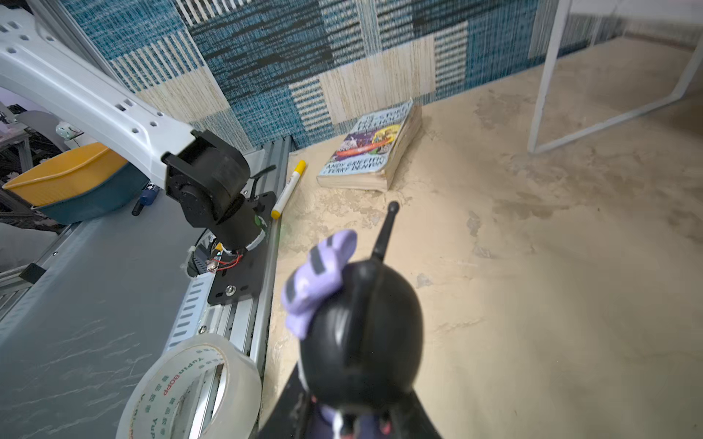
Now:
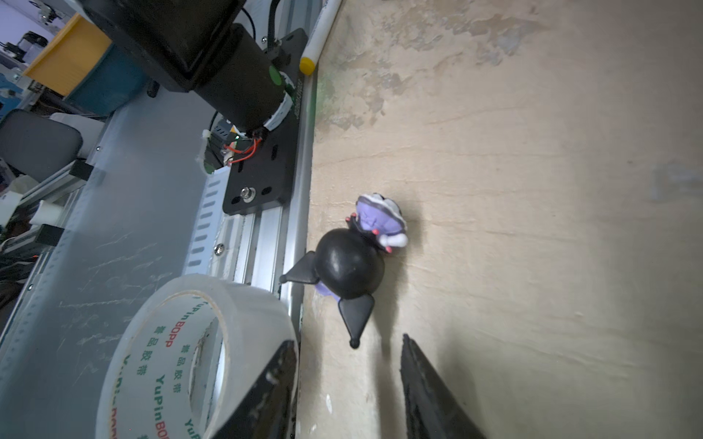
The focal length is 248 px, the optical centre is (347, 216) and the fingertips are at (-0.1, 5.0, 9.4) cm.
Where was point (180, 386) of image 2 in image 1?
[164, 430]
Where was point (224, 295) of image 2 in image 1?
[228, 346]
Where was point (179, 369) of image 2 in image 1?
[165, 417]
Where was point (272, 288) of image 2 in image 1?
[244, 353]
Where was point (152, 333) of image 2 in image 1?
[160, 379]
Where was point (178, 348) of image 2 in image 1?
[168, 399]
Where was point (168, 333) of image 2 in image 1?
[168, 383]
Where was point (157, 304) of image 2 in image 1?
[172, 355]
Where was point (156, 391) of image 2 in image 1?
[152, 429]
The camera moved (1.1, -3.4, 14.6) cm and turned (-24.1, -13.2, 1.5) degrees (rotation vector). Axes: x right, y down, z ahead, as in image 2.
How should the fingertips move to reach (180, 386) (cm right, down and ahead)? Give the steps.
In image 1: (164, 430)
Lens distortion: small
Without the rotation = (164, 430) rotated by (24.1, 13.2, -1.5) degrees = (269, 280)
Disparity in y = 280 - 386 = -106 px
Pixels from centre = 280 - 216 = 64 px
Depth = (focal length * move down - pixels from centre * move ahead) / disparity = (248 * (-3.4) - 64 * 14.6) / (-106) = (-843.2 - 934.4) / (-106) = -1777.6 / (-106) = 16.8 cm
Right of the camera: about -11.4 cm
Down from the camera: about 10.9 cm
Offset = (right, down, depth) - fingertips = (-11.4, 10.9, 16.8) - (-0.1, 5.0, 9.4) = (-11.3, 5.9, 7.4) cm
Is that point where the fingertips would close? no
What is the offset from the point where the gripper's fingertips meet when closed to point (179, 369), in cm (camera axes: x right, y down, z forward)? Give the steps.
In image 1: (165, 417)
Lens distortion: small
Without the rotation = (165, 417) rotated by (24.1, 13.2, -1.5) degrees = (268, 273)
Disparity in y = 273 - 369 = -96 px
Pixels from centre = 273 - 216 = 57 px
Depth = (focal length * move down - pixels from centre * move ahead) / disparity = (248 * (-3.4) - 57 * 14.6) / (-96) = (-843.2 - 832.2) / (-96) = -1675.4 / (-96) = 17.5 cm
Right of the camera: about -11.9 cm
Down from the camera: about 10.2 cm
Offset = (right, down, depth) - fingertips = (-11.9, 10.2, 17.5) - (-0.1, 5.0, 9.4) = (-11.8, 5.2, 8.1) cm
Is that point where the fingertips would close? no
